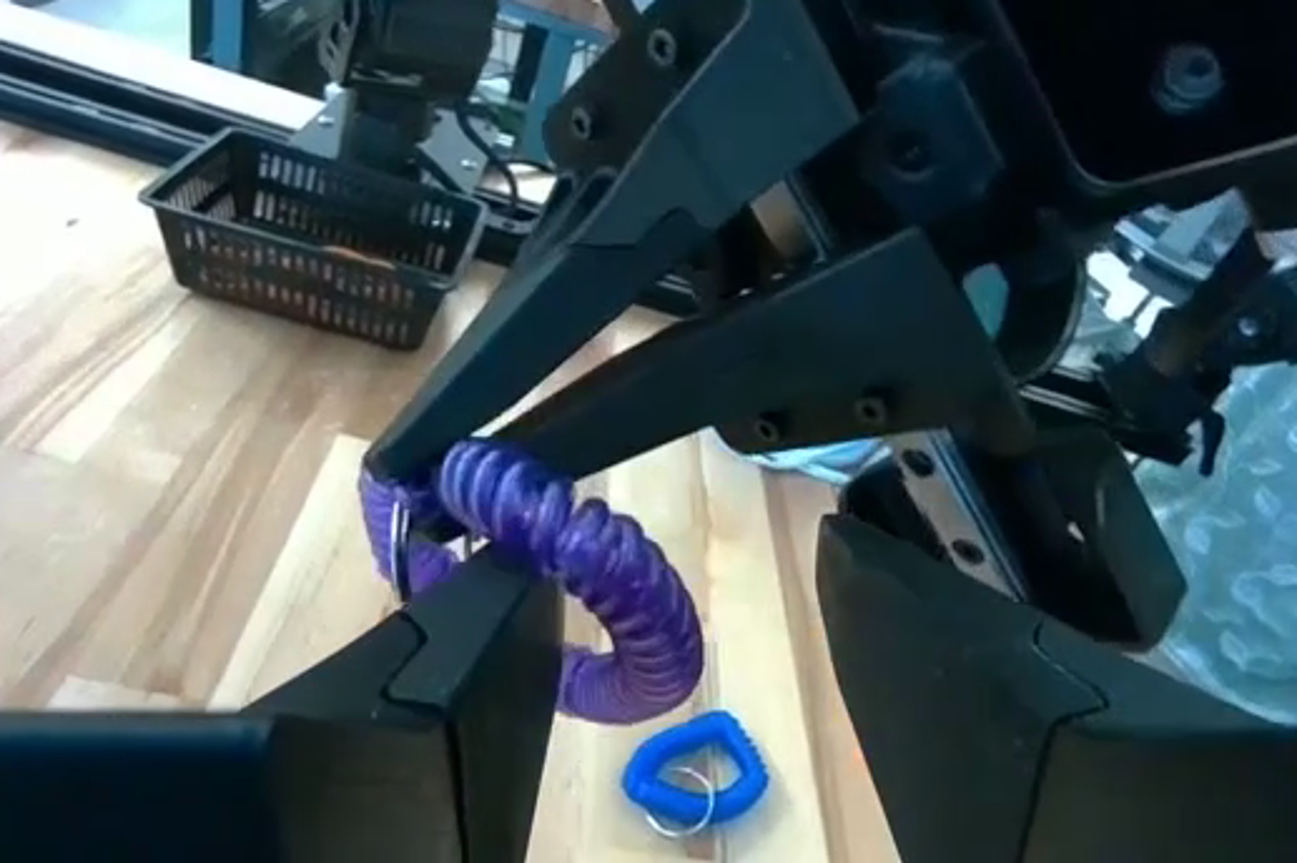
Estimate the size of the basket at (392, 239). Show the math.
Physical size ≈ 15.8 cm
Edge pixels: (145, 189), (456, 281)
Size in the image = √((456 − 145)² + (281 − 189)²) = 324 px
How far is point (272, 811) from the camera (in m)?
0.035
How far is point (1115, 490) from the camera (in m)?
0.127
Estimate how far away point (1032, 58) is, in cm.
11.1
